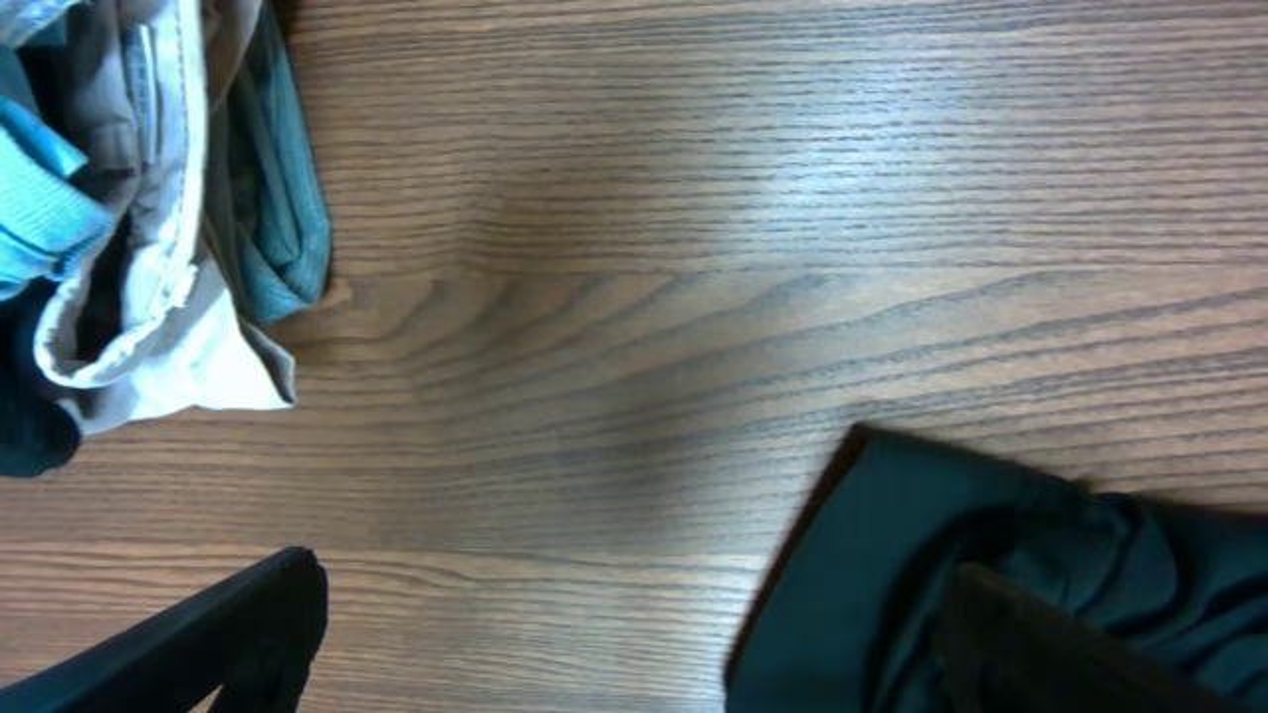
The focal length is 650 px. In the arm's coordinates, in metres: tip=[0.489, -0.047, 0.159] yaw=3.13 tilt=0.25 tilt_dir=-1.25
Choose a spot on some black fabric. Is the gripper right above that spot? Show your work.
Black fabric: at (36, 426)
Going straight down, the gripper lands at: (667, 355)
Offset right in the picture ≈ -0.183 m
Offset up in the picture ≈ -0.010 m
Picture right, in the arm's axes = (cos(yaw), sin(yaw)) = (cos(3.13), sin(3.13)) = (-1.000, 0.012)
Picture up, in the arm's axes = (-sin(yaw), cos(yaw)) = (-0.012, -1.000)
Move = offset right × picture right + offset up × picture up = -0.183 × (-1.000, 0.012) + (-0.010) × (-0.012, -1.000) = (0.183, 0.008) m
New position = tip + move = (0.489, -0.047) + (0.183, 0.008) = (0.672, -0.039) m
Distance to move = √(0.183² + 0.008²) = 0.183 m
Lined up (within 0.02 m)? 0.183 ≥ 0.02, so no
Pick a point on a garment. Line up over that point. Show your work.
Garment: at (1152, 567)
Going straight down, the gripper lands at: (667, 355)
Offset right in the picture ≈ 0.180 m
Offset up in the picture ≈ -0.069 m
Picture right, in the arm's axes = (cos(yaw), sin(yaw)) = (cos(3.13), sin(3.13)) = (-1.000, 0.012)
Picture up, in the arm's axes = (-sin(yaw), cos(yaw)) = (-0.012, -1.000)
Move = offset right × picture right + offset up × picture up = 0.180 × (-1.000, 0.012) + (-0.069) × (-0.012, -1.000) = (-0.179, 0.071) m
New position = tip + move = (0.489, -0.047) + (-0.179, 0.071) = (0.310, 0.024) m
Distance to move = √((-0.179)² + 0.071²) = 0.193 m
Lined up before the move (within 0.02 m)? 0.193 ≥ 0.02, so no
